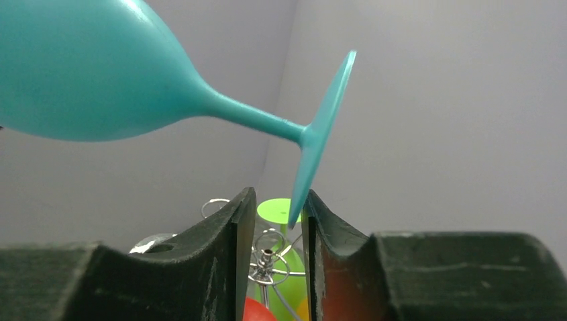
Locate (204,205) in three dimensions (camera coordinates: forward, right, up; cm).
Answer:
(83.8, -22.7, -12.8)

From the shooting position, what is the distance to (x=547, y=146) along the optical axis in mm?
489

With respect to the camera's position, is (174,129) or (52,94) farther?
(174,129)

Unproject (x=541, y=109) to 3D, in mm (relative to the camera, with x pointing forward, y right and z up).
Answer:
(489, 446, 88)

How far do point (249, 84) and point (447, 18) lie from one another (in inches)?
19.27

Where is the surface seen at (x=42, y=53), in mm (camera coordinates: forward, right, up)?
(100, -83, 37)

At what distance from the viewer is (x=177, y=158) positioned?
0.734 metres

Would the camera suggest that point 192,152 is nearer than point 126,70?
No

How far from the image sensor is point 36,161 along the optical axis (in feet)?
1.728

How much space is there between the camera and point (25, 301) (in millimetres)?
30

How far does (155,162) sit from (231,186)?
275 millimetres

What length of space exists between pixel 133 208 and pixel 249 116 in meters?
0.685

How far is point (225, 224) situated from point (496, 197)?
2.062 ft

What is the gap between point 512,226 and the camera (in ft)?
1.749

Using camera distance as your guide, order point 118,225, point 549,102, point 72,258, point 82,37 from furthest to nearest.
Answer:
1. point 118,225
2. point 549,102
3. point 82,37
4. point 72,258

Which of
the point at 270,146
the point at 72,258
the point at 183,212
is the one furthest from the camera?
the point at 270,146

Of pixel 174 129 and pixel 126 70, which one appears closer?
pixel 126 70

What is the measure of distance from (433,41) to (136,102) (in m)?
0.643

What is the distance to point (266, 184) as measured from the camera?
99.2cm

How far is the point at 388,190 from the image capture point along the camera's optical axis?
0.698 meters

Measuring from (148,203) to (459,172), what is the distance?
2.342ft

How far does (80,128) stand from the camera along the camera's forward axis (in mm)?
117

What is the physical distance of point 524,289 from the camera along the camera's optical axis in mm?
30
